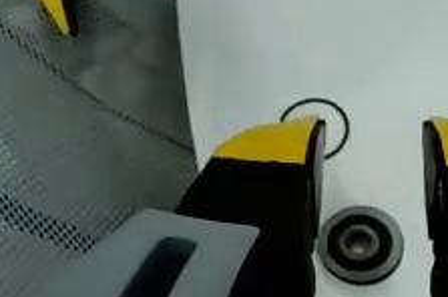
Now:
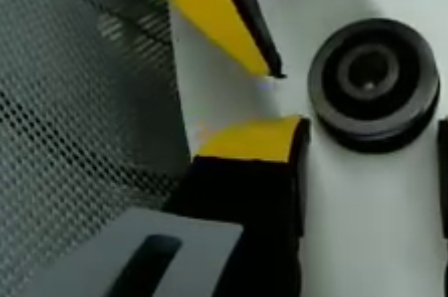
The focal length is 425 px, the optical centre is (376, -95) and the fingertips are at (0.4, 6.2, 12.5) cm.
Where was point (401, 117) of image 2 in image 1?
[381, 269]
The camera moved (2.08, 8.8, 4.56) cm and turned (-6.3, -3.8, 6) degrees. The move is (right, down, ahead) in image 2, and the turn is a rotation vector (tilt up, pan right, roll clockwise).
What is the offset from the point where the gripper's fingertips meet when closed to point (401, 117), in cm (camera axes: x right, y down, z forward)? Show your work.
Same point in image 1: (381, 269)
Lens distortion: too large to triangulate
Depth: about 11.2 cm
Right of the camera: about 0.7 cm
Down from the camera: about 6.1 cm
From the fingertips = (right, down, depth) - fingertips = (0.7, 6.1, 11.2) - (0.4, 6.2, 12.5) = (0.3, -0.1, -1.3) cm
Between the fingers? yes
